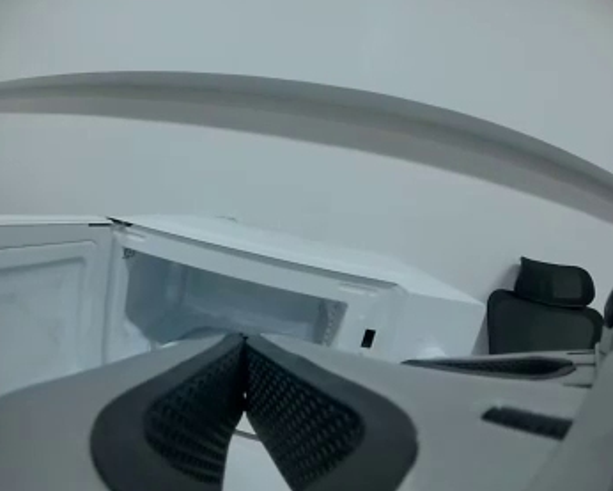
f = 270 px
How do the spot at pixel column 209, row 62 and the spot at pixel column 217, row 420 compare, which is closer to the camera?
spot at pixel column 217, row 420
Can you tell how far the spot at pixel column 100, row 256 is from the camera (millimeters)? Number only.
250
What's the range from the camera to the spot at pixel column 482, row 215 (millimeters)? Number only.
1026
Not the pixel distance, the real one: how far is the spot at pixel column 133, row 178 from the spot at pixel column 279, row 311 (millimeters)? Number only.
902
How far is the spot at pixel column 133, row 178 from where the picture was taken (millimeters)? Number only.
973
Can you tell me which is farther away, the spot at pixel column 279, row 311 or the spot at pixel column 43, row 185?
spot at pixel column 43, row 185
